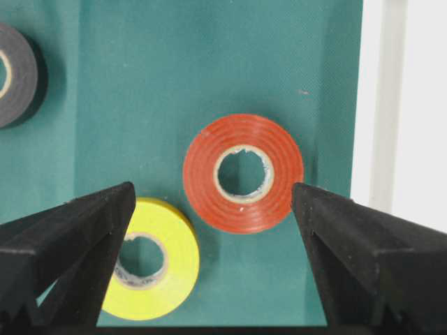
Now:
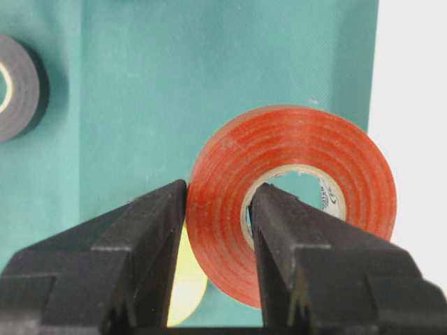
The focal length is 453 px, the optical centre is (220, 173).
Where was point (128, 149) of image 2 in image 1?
[123, 137]
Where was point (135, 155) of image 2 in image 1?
[129, 144]
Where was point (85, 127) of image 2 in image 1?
[81, 116]
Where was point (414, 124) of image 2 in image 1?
[401, 115]
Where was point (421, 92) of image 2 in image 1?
[407, 84]
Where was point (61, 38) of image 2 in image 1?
[59, 29]
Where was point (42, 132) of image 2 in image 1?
[39, 121]
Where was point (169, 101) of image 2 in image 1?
[163, 91]
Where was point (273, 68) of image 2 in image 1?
[264, 60]
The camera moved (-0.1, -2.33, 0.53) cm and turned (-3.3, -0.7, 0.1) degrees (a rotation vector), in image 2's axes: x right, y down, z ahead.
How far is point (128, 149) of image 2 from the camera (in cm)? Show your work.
Match in image 1: (123, 137)
Lens distortion: small
With the camera's turn undone = (123, 137) rotated by (3.3, 0.7, -0.1) degrees = (128, 111)
Shift in y = 111 - 149 = -38 px
Pixels from centre = 111 - 173 = -62 px
Depth = (focal length * move down - pixels from centre * move ahead) / shift = (453 * (-2.33) - (-62) * 0.53) / (-38) = (-1055.49 - (-32.86)) / (-38) = -1022.63 / (-38) = 26.9 cm
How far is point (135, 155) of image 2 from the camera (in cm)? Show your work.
Match in image 1: (129, 144)
Lens distortion: small
With the camera's turn undone = (129, 144) rotated by (3.3, 0.7, -0.1) degrees = (134, 118)
Shift in y = 118 - 155 = -37 px
Pixels from centre = 118 - 173 = -55 px
Depth = (focal length * move down - pixels from centre * move ahead) / shift = (453 * (-2.33) - (-55) * 0.53) / (-37) = (-1055.49 - (-29.15)) / (-37) = -1026.34 / (-37) = 27.7 cm
